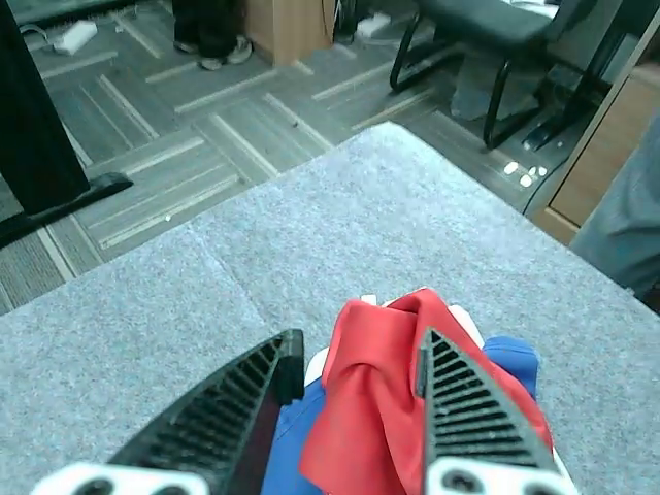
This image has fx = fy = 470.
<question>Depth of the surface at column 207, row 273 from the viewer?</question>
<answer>Roughly 43.0 centimetres.</answer>
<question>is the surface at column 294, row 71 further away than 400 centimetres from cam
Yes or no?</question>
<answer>No.</answer>
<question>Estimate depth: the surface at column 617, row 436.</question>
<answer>Roughly 36.6 centimetres.</answer>
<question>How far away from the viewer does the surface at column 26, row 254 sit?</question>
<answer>Roughly 119.0 centimetres.</answer>
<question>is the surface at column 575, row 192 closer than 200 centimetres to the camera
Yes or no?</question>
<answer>Yes.</answer>
